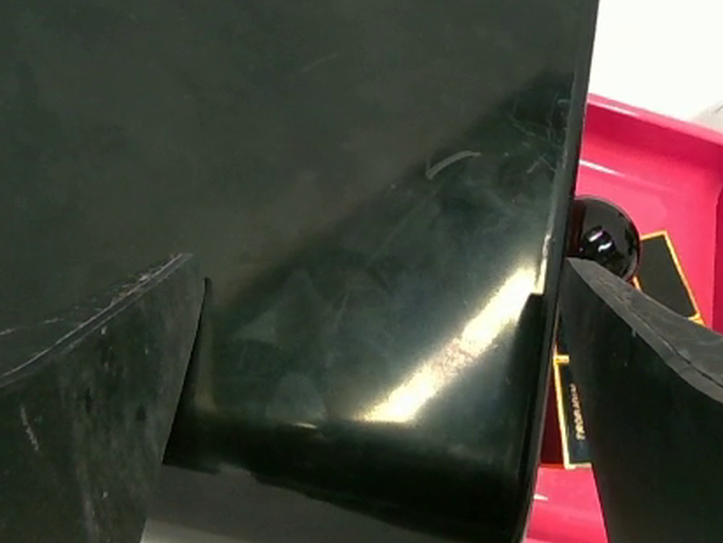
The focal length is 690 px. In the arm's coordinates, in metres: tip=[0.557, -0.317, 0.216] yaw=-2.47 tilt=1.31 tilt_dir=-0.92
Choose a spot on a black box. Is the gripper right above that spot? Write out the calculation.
Black box: at (205, 86)
Spot straight below the gripper: (375, 288)
Gap right in the picture ≈ -0.044 m
Gap up in the picture ≈ 0.050 m
Picture right, in the arm's axes = (cos(yaw), sin(yaw)) = (cos(-2.47), sin(-2.47)) = (-0.783, -0.622)
Picture up, in the arm's axes = (-sin(yaw), cos(yaw)) = (0.622, -0.783)
Move = gap right × picture right + gap up × picture up = -0.044 × (-0.783, -0.622) + 0.050 × (0.622, -0.783) = (0.066, -0.012) m
Goal = tip + move = (0.557, -0.317) + (0.066, -0.012) = (0.623, -0.329) m
Distance to move = √(0.066² + (-0.012)²) = 0.067 m
Lined up (within 0.02 m)? 0.067 ≥ 0.02, so no
